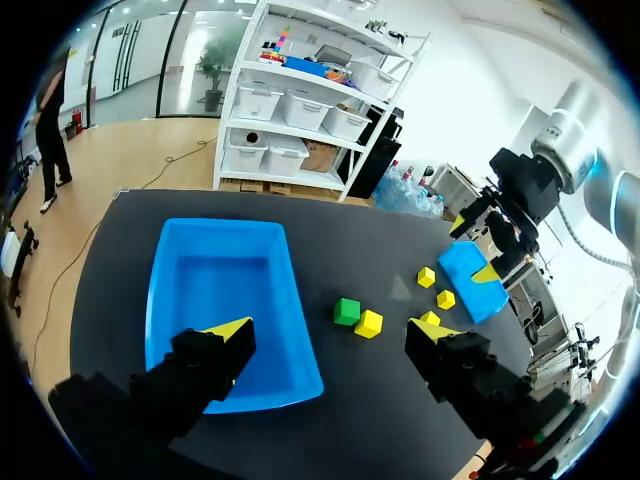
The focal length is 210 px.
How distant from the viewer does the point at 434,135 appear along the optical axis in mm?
2122

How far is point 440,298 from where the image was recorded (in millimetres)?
416

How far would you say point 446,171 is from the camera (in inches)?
103.11

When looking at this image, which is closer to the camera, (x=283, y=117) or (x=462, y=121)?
(x=283, y=117)

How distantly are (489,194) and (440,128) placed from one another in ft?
8.345

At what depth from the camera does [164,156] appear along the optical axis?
135.0 centimetres

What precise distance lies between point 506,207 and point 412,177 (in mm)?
2058

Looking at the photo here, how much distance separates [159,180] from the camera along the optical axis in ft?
3.840

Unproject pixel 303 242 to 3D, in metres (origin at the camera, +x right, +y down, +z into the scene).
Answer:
(-0.048, -0.004, 0.385)

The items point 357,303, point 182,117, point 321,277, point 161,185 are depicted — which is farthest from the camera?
point 182,117

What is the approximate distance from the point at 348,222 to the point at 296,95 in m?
1.211

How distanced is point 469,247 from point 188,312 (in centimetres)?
72.4

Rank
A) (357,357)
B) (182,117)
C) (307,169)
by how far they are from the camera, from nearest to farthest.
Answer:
1. (357,357)
2. (307,169)
3. (182,117)

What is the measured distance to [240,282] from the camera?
28.1 cm

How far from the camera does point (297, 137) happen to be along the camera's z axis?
1583mm

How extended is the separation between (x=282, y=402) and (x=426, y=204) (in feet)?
6.180

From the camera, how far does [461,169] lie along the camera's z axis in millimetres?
2645

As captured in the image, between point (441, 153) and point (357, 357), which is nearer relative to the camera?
point (357, 357)

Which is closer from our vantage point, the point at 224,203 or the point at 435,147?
the point at 224,203

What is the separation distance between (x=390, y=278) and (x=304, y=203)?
24.7 cm

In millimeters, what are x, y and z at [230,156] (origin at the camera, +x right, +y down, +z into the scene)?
(-691, -612, 1259)

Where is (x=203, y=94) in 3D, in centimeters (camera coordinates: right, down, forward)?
(-160.1, -190.1, 179.6)

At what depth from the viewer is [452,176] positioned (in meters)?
2.676
